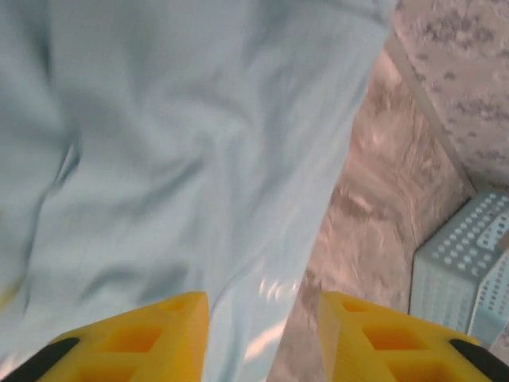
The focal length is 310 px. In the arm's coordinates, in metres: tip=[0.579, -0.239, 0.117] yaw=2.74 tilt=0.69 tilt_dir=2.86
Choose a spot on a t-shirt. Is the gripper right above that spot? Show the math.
T-shirt: pixel (159, 159)
Spot straight below the gripper: (149, 210)
Error right in the image ≈ 0.008 m
Error up in the image ≈ 0.026 m
Image right, in the arm's axes = (cos(yaw), sin(yaw)) = (cos(2.74), sin(2.74)) = (-0.920, 0.391)
Image up, in the arm's axes = (-sin(yaw), cos(yaw)) = (-0.391, -0.920)
Move = error right × image right + error up × image up = 0.008 × (-0.920, 0.391) + 0.026 × (-0.391, -0.920) = (-0.018, -0.021) m
Target = tip + move = (0.579, -0.239) + (-0.018, -0.021) = (0.561, -0.260) m
Distance to move = √((-0.018)² + (-0.021)²) = 0.028 m
Lined up (within 0.02 m)? 0.028 ≥ 0.02, so no
